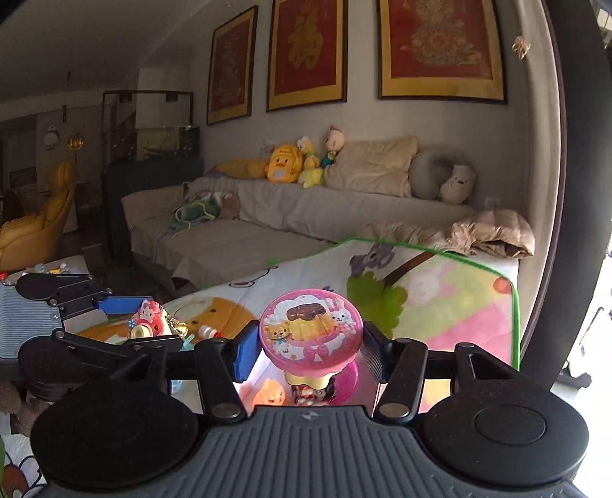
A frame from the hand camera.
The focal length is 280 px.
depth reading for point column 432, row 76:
42.9 inches
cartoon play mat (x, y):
column 440, row 307
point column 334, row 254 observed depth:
35.8 inches
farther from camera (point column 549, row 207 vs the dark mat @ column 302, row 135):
not in view
